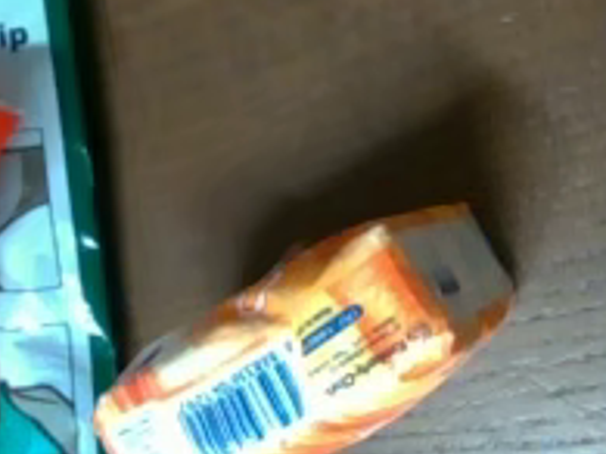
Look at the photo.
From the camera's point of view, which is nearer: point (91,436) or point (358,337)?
point (358,337)
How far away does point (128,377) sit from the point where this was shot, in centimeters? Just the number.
19.0
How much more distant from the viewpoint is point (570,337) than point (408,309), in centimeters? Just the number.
4.2
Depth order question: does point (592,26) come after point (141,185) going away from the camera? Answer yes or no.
No
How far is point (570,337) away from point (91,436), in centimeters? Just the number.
11.4
